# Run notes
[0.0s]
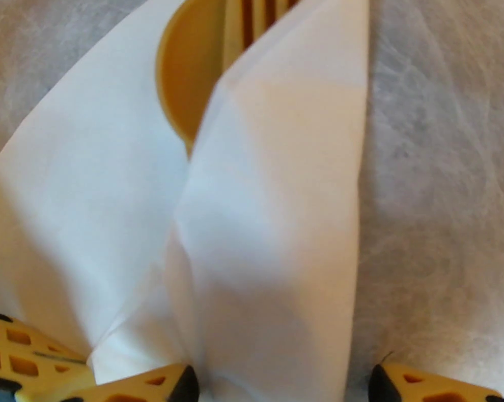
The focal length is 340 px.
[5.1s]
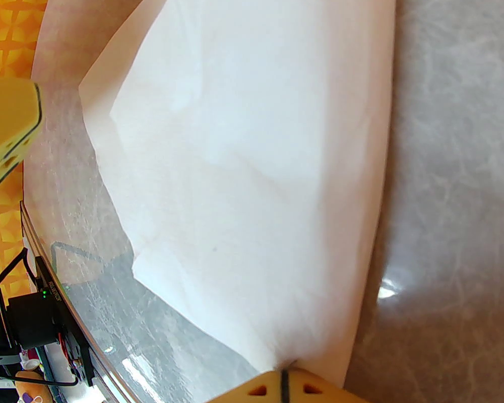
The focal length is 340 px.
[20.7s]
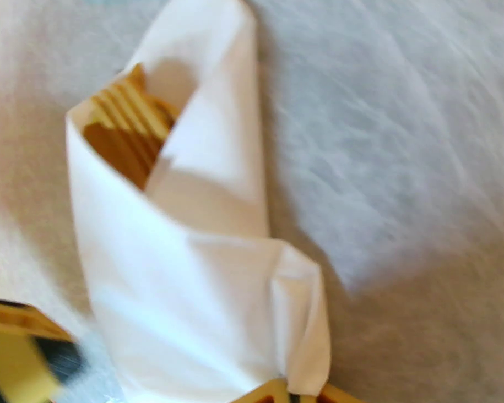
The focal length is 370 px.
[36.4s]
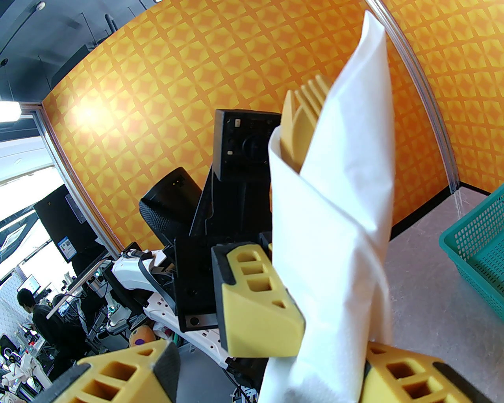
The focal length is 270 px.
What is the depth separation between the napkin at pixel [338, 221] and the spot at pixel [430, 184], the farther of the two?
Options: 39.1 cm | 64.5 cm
64.5 cm
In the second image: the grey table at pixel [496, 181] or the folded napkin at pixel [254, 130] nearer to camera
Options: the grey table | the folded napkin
the grey table
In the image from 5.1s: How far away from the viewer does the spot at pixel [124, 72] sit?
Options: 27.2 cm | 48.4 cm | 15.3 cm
15.3 cm
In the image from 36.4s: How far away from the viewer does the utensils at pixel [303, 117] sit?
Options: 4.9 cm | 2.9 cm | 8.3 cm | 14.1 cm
8.3 cm
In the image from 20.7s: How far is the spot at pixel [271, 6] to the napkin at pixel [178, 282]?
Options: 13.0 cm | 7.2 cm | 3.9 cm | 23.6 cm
7.2 cm
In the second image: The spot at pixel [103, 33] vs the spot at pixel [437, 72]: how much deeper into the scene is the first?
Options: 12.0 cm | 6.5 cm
12.0 cm
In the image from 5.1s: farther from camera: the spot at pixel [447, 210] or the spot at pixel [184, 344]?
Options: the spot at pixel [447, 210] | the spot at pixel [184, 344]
the spot at pixel [184, 344]
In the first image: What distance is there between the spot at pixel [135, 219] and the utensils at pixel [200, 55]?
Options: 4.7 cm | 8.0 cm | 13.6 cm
4.7 cm
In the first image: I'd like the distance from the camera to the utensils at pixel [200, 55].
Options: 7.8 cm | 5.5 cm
7.8 cm
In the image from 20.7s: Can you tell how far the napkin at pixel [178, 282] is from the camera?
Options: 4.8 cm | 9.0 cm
9.0 cm
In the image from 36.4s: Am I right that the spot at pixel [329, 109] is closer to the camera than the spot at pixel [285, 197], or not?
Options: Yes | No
Yes
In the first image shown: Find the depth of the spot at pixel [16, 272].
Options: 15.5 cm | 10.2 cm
10.2 cm
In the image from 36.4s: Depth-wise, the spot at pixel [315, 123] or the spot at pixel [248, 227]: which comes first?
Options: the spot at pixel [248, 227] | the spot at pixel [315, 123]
the spot at pixel [315, 123]
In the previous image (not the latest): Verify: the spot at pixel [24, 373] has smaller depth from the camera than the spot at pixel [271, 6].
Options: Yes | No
No
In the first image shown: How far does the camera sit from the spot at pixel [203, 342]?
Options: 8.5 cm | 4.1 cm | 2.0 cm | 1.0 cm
8.5 cm
